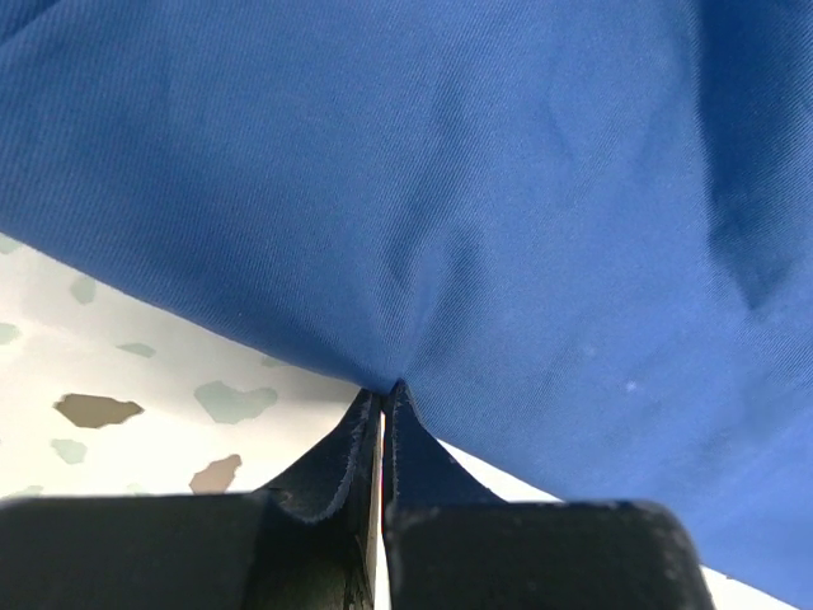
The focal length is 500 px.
The blue cloth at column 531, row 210 sits 2.6 inches from the gripper's fingertips.
